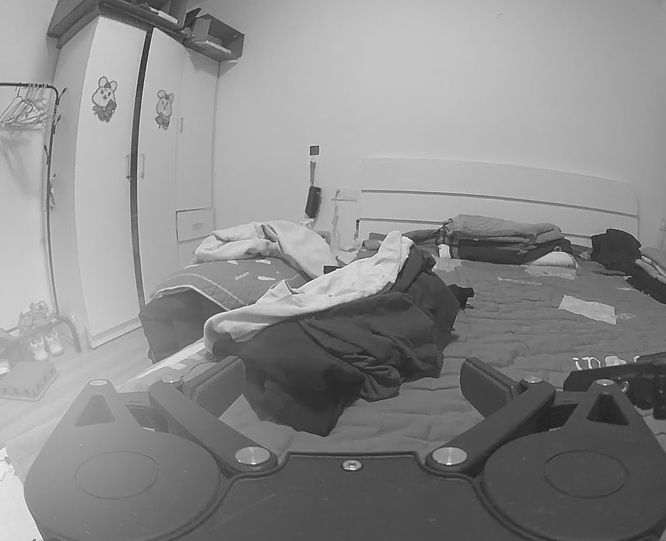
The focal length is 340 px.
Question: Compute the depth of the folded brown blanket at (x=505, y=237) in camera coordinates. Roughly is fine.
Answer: about 4 feet

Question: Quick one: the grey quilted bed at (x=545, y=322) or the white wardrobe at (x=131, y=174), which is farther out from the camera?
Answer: the white wardrobe

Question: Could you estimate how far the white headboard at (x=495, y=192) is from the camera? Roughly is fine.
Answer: about 5 feet

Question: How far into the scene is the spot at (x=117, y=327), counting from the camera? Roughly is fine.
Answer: about 5 feet

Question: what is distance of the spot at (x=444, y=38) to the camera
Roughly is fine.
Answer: about 5 feet

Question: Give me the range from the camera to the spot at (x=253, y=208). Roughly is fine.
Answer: about 7 feet

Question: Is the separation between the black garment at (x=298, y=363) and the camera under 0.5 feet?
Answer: no

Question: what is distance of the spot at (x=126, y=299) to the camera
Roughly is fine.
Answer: about 5 feet

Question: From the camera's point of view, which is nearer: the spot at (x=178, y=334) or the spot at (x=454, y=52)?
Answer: the spot at (x=178, y=334)

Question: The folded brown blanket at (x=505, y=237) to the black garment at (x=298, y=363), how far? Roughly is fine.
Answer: about 4 feet

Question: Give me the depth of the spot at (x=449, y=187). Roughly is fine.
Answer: about 6 feet

